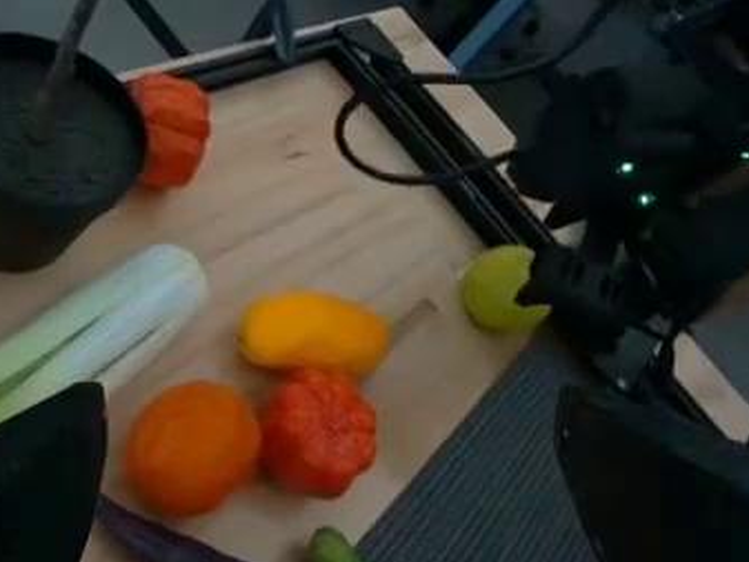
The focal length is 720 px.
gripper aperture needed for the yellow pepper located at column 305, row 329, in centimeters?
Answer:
4.9 centimeters
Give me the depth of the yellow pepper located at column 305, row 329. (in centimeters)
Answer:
46.9 centimeters
